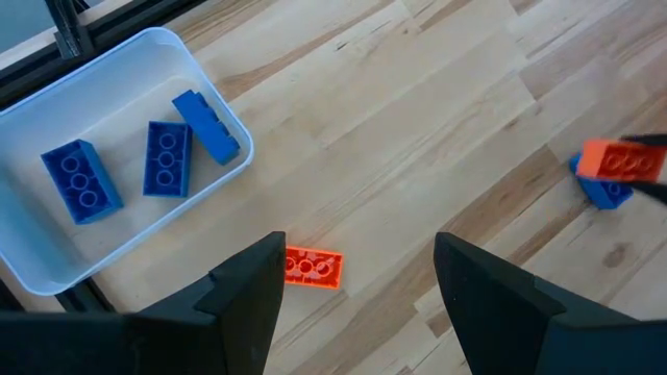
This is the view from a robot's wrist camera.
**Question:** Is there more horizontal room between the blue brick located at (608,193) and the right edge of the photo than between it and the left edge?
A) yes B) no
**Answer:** B) no

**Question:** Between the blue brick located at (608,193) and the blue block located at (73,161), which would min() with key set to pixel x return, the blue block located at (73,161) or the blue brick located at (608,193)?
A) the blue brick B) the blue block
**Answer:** B) the blue block

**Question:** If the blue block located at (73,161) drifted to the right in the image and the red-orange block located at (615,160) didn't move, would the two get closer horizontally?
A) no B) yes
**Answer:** B) yes

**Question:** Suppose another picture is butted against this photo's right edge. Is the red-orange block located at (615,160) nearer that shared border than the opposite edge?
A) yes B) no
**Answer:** A) yes

